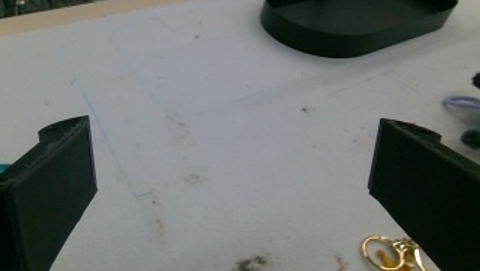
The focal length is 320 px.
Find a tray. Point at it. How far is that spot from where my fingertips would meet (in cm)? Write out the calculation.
Where the fingertips would meet: pixel (227, 136), depth ≈ 11.4 cm
Tray: pixel (330, 42), depth ≈ 34.4 cm
Ahead = object depth − fingertip depth = 34.4 − 11.4 = 23.0 cm
Right of the fingertips ≈ 13.2 cm
Down from the fingertips ≈ -8.6 cm
Total distance = √(ahead² + right² + down²) = √(23.0² + 13.2² + (-8.6)²) = 27.9 cm
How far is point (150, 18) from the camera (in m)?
0.398
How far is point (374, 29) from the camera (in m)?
0.412
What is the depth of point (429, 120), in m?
0.290
